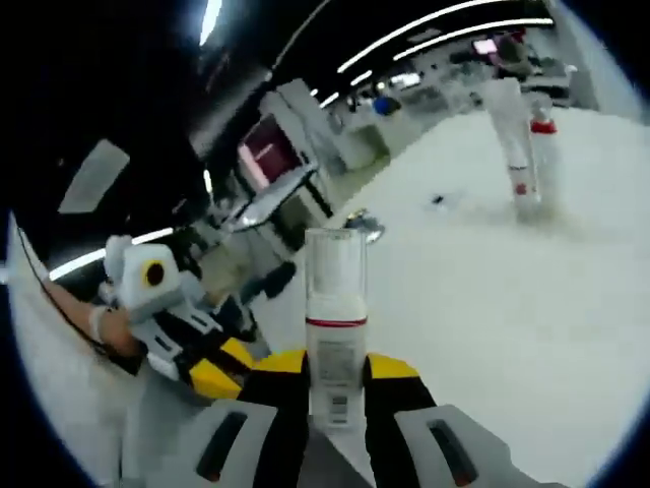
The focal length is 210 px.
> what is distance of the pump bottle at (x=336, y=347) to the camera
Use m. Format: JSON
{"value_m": 0.092}
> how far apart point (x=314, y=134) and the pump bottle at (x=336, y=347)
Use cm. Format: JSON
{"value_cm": 455.0}
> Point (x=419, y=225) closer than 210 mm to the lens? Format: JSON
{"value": false}
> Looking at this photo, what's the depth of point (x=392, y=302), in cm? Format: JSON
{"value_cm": 26.3}
